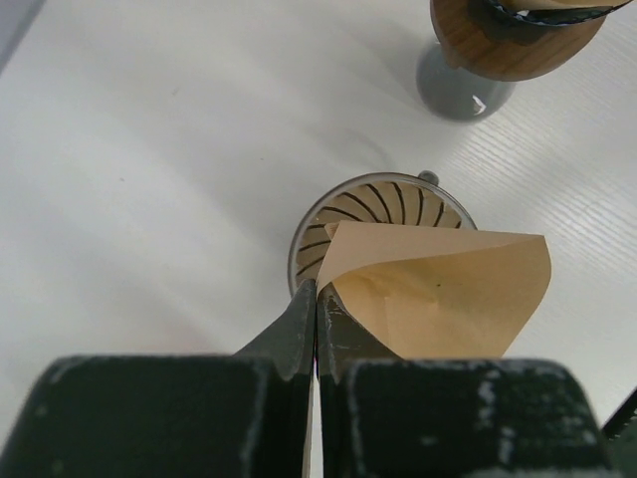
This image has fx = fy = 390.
Estimate the distance between the camera and pixel (588, 380). (Unit: meters)
0.358 m
How far is pixel (300, 133) from pixel (276, 341), in meters?
0.321 m
What's the depth to pixel (345, 292), in meters?
0.153 m
From where this photo was taken, how far away is pixel (603, 278), in meters?
0.354 m
